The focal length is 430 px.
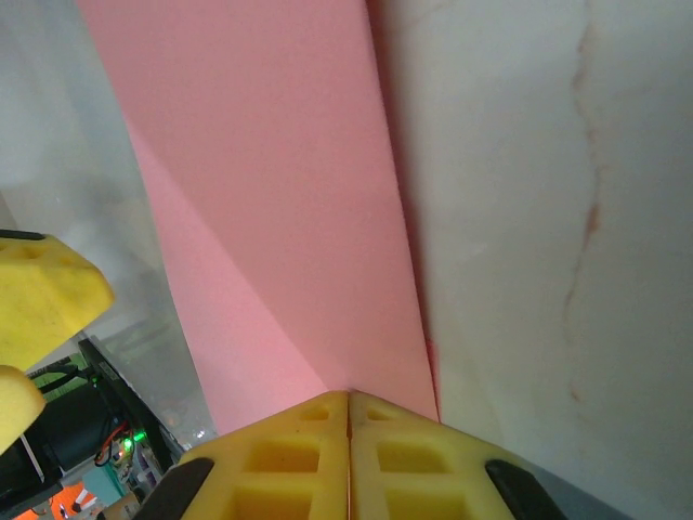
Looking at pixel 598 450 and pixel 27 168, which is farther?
pixel 27 168

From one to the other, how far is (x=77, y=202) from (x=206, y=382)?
12.9 centimetres

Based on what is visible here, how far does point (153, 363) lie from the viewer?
0.25m

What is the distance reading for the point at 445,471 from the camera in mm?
65

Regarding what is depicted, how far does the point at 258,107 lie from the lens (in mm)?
74

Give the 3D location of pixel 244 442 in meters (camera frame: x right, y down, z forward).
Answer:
(-0.016, 0.030, 0.069)

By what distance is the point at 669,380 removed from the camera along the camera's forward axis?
44 mm

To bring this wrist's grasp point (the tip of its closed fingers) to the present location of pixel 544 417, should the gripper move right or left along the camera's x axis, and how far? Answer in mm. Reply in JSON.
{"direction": "right", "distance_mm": 26}

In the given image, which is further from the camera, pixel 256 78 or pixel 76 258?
pixel 76 258

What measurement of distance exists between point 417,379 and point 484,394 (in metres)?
0.01

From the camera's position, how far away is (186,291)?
0.14 metres

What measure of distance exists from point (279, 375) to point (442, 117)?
8.2cm

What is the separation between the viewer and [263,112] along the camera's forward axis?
0.07 meters

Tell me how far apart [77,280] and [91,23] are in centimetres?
8.3

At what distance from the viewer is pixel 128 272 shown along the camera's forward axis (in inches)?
7.98

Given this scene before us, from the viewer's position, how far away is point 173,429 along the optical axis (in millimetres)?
285

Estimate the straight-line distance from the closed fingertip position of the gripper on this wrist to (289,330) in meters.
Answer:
0.02

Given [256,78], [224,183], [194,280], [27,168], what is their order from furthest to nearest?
[27,168]
[194,280]
[224,183]
[256,78]

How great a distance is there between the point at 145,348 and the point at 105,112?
154 millimetres

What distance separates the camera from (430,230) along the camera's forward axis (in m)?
0.06

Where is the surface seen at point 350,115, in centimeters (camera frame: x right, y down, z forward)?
(0.1, -2.1, 6.1)

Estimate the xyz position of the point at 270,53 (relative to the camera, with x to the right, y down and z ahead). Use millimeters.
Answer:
(-12, -33, 67)

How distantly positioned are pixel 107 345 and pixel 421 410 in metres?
0.36

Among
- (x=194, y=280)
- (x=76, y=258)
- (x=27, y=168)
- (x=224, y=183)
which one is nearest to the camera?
(x=224, y=183)

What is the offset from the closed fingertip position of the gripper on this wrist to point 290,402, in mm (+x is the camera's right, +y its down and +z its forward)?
(-16, 5, 21)

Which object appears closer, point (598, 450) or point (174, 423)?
point (598, 450)

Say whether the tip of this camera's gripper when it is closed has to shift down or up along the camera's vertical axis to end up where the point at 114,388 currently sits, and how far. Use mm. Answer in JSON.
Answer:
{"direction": "down", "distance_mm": 82}
